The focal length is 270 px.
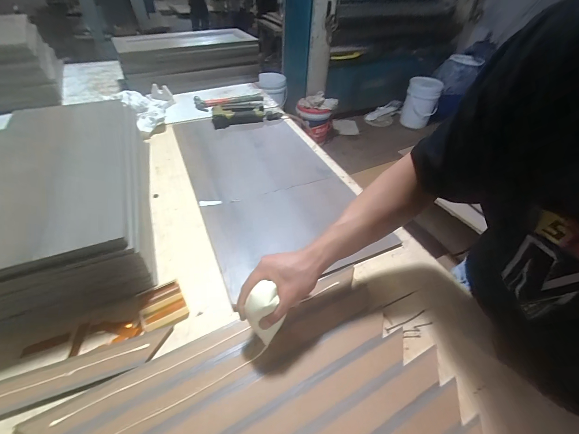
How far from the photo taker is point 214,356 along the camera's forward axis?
40.0 cm

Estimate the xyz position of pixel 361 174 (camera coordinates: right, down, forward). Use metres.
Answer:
(0.574, -0.343, 2.155)

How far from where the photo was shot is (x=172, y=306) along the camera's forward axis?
45.9cm

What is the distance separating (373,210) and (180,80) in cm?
110.4

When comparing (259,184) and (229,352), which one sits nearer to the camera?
(229,352)

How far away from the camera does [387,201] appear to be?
0.402 m

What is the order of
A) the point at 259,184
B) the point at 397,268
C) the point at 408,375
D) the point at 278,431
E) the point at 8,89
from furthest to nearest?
the point at 8,89, the point at 259,184, the point at 397,268, the point at 408,375, the point at 278,431

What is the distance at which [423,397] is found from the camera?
376 mm

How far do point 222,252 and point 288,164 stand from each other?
1.178ft

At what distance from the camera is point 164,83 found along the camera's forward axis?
108.9 cm

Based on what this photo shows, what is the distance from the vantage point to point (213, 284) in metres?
0.497

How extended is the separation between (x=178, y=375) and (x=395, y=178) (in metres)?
0.426

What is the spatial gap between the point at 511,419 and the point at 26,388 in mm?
662

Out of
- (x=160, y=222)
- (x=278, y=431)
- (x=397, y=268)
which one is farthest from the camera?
(x=160, y=222)

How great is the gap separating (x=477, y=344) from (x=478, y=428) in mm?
136

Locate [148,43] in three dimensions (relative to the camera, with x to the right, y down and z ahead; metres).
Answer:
(-0.631, -0.777, 1.210)

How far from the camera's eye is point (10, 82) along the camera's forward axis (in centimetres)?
94.3

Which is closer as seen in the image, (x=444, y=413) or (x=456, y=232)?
(x=444, y=413)

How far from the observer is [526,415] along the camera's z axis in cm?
38.3

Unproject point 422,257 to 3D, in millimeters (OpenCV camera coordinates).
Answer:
(276, 83, 558)

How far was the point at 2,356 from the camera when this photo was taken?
0.396 m

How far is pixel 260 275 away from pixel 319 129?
237.9cm

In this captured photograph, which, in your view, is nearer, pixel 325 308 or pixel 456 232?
pixel 325 308
